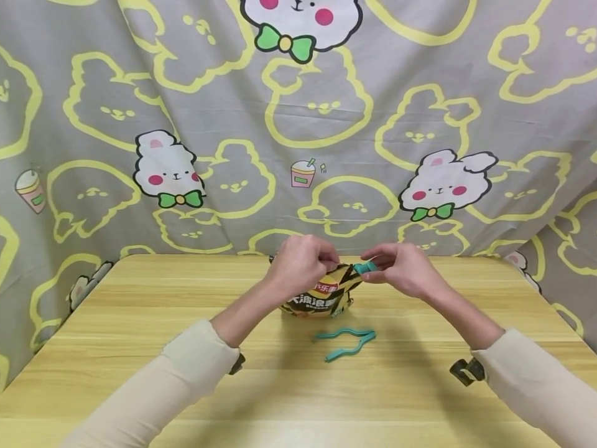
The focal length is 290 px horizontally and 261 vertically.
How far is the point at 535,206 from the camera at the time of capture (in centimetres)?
59.5

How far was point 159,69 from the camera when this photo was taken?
1.570ft

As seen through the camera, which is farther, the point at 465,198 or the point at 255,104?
the point at 465,198

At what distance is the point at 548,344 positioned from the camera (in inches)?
20.61

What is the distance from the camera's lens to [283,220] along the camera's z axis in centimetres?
71.5

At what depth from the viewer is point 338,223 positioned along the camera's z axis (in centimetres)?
70.9

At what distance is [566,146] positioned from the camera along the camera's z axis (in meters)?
0.510

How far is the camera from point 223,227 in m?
0.705

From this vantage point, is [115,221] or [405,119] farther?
[115,221]

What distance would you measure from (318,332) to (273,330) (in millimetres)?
87

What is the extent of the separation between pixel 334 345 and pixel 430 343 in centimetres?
17.6

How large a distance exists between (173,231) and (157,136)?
0.839ft

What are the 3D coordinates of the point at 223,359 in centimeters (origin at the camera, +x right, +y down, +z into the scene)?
(-8.0, 16.3, 31.5)

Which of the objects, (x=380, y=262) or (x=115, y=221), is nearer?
(x=380, y=262)

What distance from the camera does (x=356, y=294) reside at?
641 millimetres

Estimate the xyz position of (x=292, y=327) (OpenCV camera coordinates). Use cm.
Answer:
(-1.1, 22.3, 56.2)

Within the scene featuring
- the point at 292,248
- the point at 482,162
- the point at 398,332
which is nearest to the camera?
the point at 292,248

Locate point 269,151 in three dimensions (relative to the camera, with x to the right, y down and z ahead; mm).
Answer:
(-61, -168, 610)

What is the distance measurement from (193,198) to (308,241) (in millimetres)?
380

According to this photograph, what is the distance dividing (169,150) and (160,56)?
7.49 inches

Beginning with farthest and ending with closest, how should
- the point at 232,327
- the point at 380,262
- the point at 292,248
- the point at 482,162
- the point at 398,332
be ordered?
the point at 482,162 > the point at 398,332 > the point at 380,262 > the point at 292,248 > the point at 232,327

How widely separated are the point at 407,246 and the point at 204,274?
18.83 inches

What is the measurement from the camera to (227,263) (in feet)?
2.382
